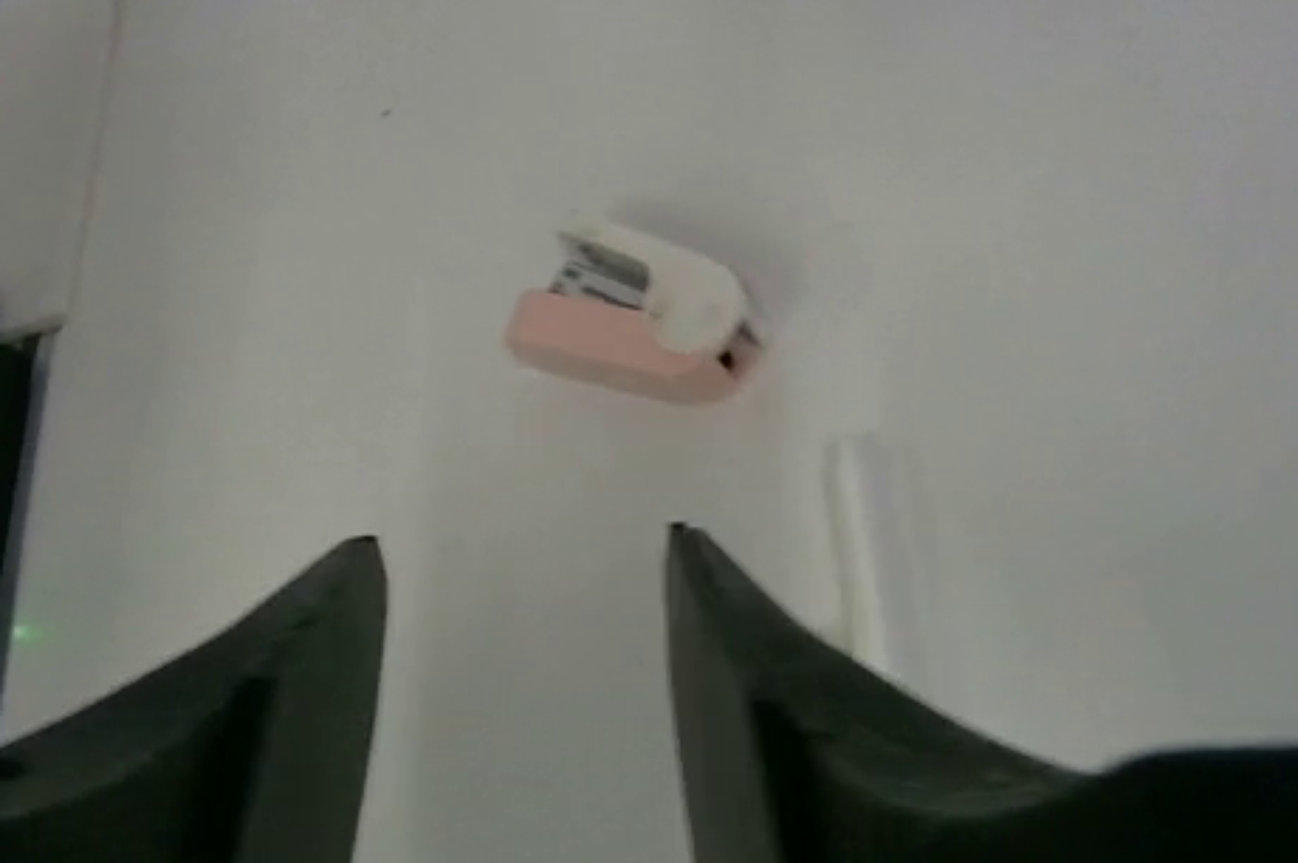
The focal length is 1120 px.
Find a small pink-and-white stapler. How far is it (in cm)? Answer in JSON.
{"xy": [644, 317], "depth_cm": 27.8}
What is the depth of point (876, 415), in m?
0.271
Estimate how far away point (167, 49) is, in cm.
43.8
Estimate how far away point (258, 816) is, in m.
0.089
